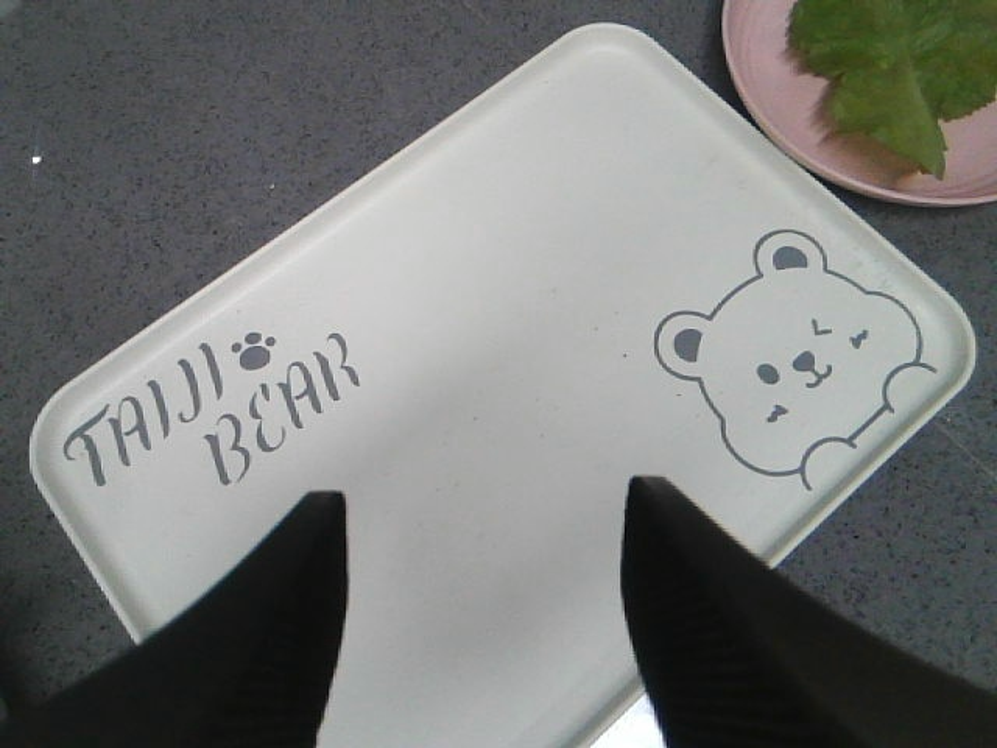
Input: For alignment with the tray seen at <589, 287>, what lateral step should the arm take? (Unit: centimetres)
Output: 5.9 centimeters to the right
Input: For alignment with the pink plate seen at <781, 94>, what lateral step should the arm take? (Unit: centimetres)
Output: 16.6 centimeters to the right
Input: For alignment with the leaf seen at <908, 63>, what lateral step should the arm take? (Unit: centimetres)
Output: 22.6 centimeters to the right
Input: For the leaf seen at <908, 63>, give the up-or-down offset from the gripper's boresight in the wrist image. (Unit: centimetres)
Output: 5.9 centimeters up
Input: Find the gripper-frame vertical offset from the pointing axis to the pink plate seen at <781, 94>. (Unit: centimetres)
Output: 4.3 centimeters up
Input: Quick check: fingertips to the tray seen at <589, 287>, along the approach axis, how far? (Unit: centimetres)
Output: 26.4 centimeters
